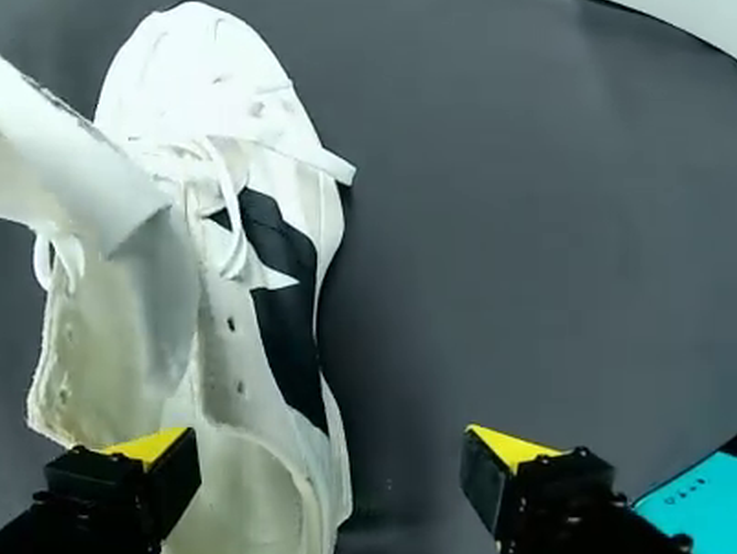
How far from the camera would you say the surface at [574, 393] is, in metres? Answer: 0.202
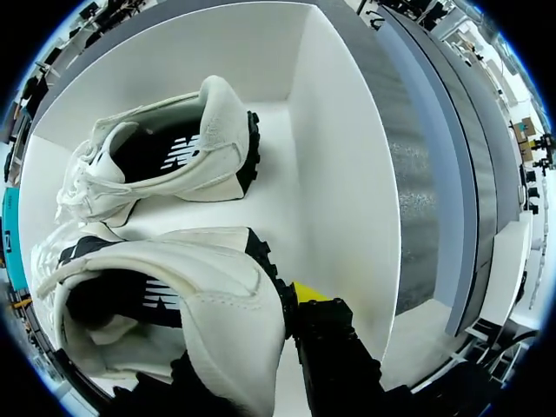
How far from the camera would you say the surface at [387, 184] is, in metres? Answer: 0.062
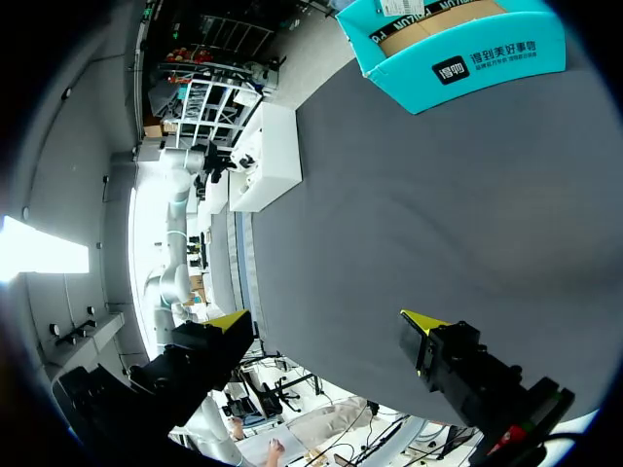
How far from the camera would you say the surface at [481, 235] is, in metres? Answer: 0.259
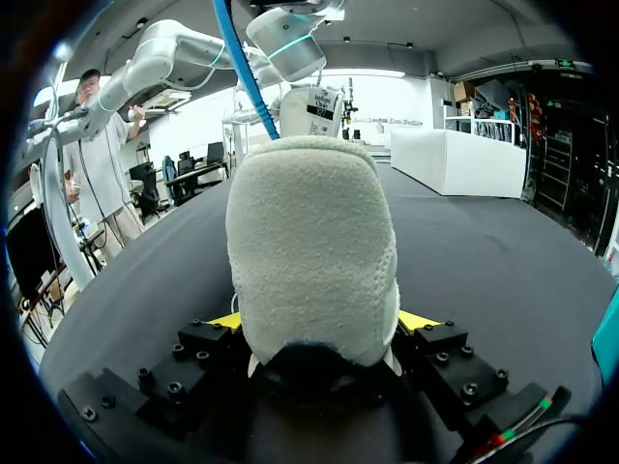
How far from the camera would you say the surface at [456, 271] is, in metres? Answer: 0.170
